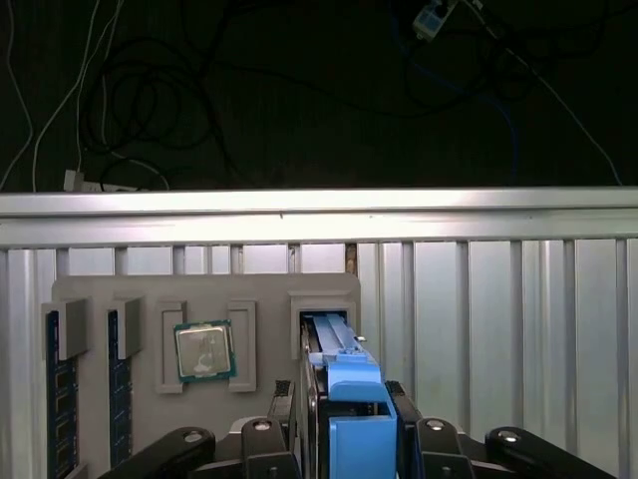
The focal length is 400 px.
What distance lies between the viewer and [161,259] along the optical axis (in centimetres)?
27.1

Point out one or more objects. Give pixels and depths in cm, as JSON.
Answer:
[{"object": "blue plastic bracket", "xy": [351, 374], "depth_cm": 12.8}]

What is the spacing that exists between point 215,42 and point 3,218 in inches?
39.05

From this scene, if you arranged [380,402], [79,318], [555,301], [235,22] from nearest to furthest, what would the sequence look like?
[380,402] → [79,318] → [555,301] → [235,22]

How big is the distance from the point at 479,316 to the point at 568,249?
3.24 inches

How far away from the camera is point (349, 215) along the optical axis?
0.279 metres

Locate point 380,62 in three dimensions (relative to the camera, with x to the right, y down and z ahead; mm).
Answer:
(173, -516, 1110)

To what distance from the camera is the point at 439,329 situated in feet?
0.921

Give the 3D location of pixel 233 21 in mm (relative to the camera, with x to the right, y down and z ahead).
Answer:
(-238, -622, 1091)

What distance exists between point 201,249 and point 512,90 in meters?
1.163

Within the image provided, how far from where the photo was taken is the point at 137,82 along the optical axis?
109.4cm

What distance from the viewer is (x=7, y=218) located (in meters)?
0.267

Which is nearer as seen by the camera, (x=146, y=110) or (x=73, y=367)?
(x=73, y=367)

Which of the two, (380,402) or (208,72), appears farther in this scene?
(208,72)

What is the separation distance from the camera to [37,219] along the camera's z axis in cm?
26.8

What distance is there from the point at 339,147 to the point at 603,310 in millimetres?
897

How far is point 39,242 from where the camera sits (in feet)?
0.876

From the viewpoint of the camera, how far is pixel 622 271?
0.287 metres
